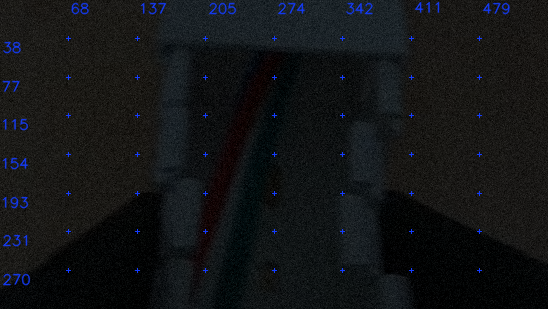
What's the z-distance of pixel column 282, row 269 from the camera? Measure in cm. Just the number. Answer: 12.6
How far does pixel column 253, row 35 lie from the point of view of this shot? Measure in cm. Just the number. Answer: 10.0
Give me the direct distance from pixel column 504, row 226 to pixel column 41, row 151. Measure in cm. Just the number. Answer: 12.5
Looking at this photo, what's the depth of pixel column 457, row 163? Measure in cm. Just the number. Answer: 14.6
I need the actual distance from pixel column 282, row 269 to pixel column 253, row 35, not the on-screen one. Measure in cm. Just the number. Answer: 5.7
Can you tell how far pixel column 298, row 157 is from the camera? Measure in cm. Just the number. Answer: 14.1
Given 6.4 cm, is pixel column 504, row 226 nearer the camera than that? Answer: no
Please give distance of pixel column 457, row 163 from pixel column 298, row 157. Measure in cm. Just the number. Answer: 4.4
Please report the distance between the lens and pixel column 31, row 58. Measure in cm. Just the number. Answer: 15.7
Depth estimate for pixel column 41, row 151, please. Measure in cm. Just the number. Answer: 14.2
